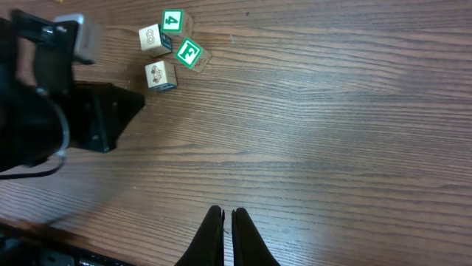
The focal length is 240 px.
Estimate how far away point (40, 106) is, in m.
0.201
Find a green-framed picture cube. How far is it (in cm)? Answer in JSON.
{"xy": [178, 21], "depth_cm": 30.5}
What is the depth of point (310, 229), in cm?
29.9
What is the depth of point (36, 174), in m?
0.416
